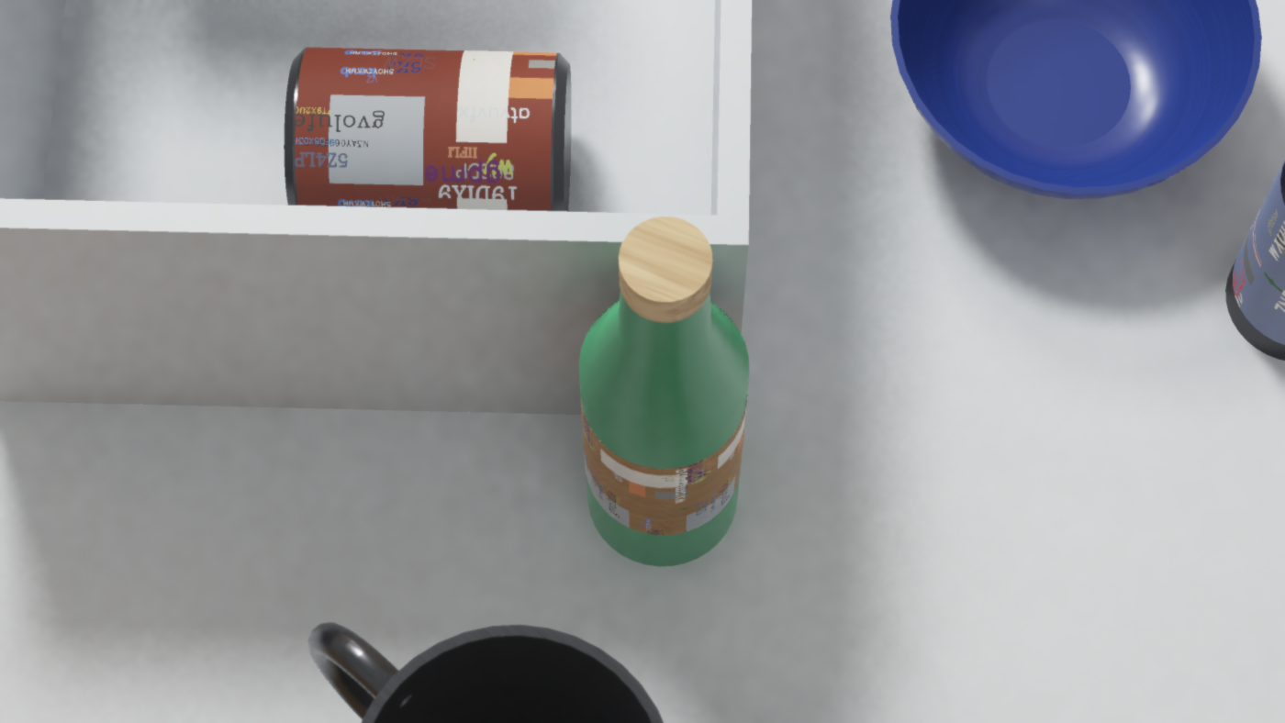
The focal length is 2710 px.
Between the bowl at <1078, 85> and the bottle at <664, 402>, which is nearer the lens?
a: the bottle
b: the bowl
a: the bottle
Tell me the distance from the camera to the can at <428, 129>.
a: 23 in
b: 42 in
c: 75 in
b: 42 in
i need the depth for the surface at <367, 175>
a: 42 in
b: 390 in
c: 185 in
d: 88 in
a: 42 in
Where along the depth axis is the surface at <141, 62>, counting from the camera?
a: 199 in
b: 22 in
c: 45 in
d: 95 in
c: 45 in
